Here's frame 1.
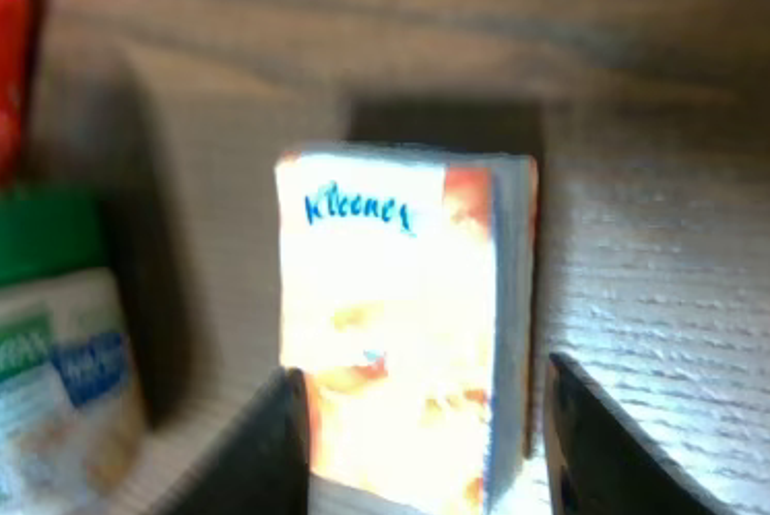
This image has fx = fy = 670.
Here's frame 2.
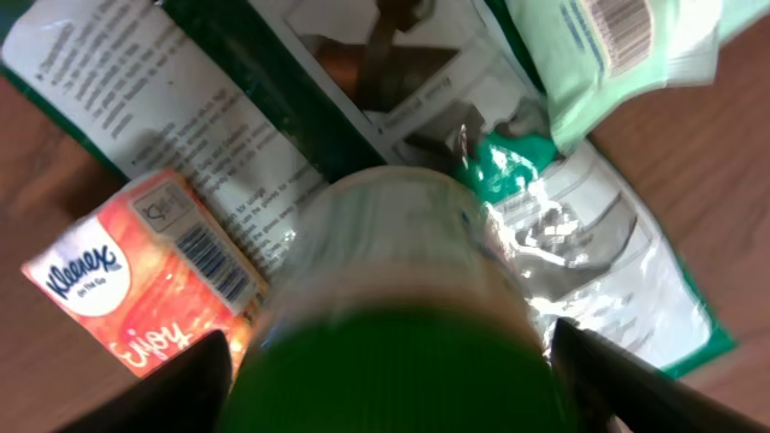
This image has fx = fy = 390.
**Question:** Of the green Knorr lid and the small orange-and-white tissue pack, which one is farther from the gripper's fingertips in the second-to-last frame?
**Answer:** the green Knorr lid

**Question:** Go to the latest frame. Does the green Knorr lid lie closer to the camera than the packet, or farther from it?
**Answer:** closer

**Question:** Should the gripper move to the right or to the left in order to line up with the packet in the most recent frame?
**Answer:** left

